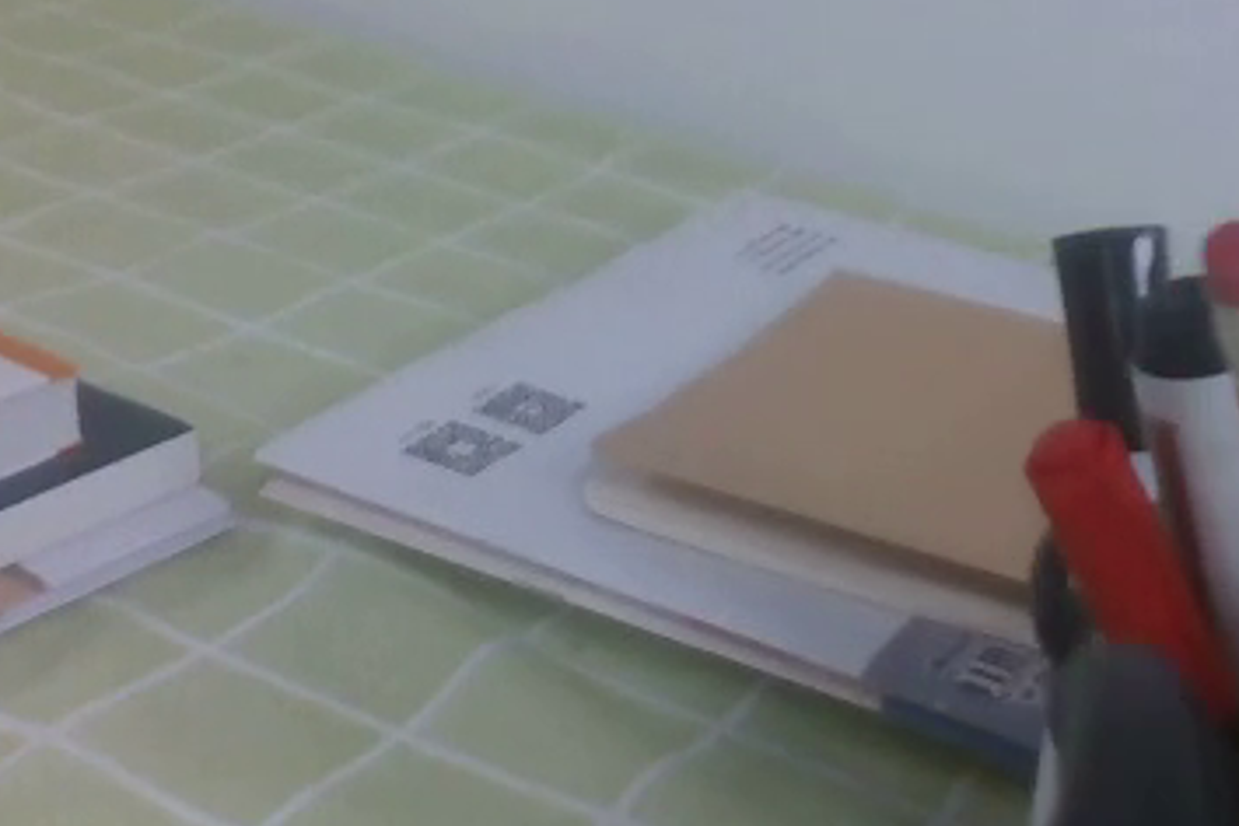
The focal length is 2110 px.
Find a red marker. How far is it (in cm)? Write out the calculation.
Position in the image: (1128, 572)
Opposite edges: (1086, 601), (1178, 556)
Size in pixels = sqrt((1178 - 1086)^2 + (601 - 556)^2) = 102 px
Actual size: about 1.2 cm
Distance from the camera = focal length * actual size / size in pixels = 2110 * 1.2 / 102 = 24.8 cm
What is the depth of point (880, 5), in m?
0.667
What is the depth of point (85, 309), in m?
0.550
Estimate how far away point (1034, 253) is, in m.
0.656
